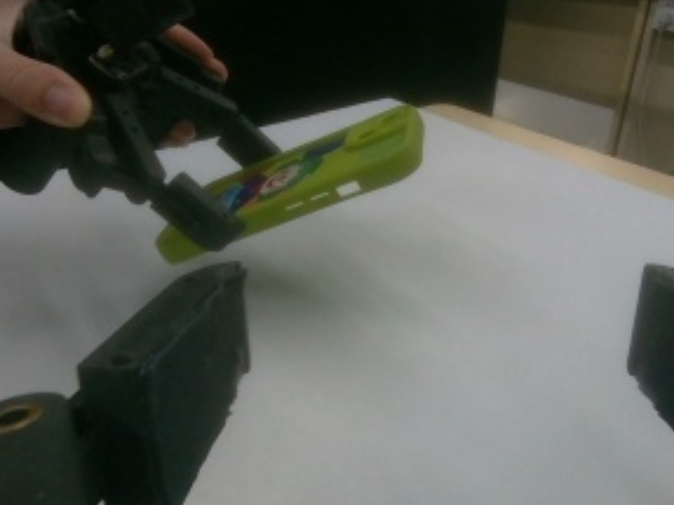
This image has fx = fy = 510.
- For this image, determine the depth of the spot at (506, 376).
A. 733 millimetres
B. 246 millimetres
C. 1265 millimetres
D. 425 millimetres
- B
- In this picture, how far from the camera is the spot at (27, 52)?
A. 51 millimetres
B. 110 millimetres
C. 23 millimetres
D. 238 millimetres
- D
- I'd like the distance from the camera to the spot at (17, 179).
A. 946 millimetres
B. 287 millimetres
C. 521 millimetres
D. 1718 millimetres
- B
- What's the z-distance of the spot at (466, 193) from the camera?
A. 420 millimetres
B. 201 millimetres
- A
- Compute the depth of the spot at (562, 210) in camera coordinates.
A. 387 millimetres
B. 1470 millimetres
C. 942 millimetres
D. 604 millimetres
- A
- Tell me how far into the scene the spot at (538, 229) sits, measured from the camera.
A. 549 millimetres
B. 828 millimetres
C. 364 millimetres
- C
